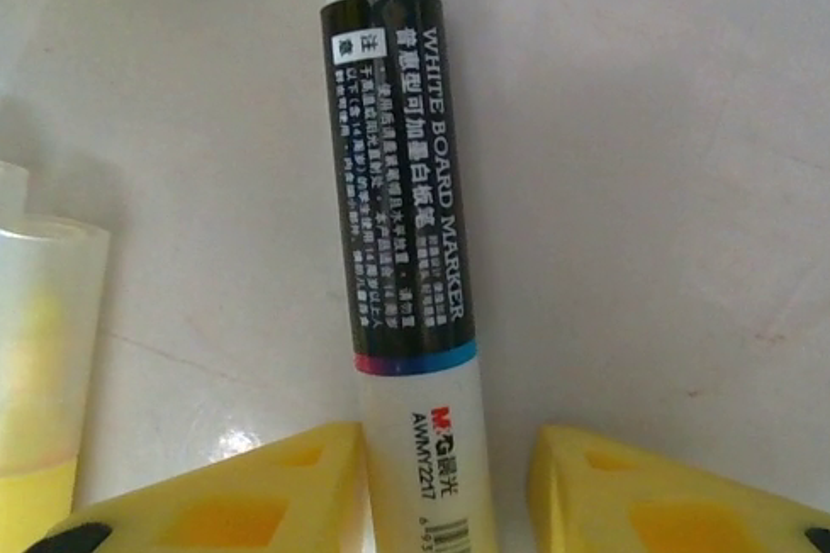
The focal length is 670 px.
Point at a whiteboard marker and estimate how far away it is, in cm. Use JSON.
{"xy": [401, 201], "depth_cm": 7.8}
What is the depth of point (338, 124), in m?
0.080
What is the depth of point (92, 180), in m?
0.101
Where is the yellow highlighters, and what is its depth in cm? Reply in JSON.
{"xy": [7, 370], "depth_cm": 9.4}
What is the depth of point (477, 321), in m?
0.092
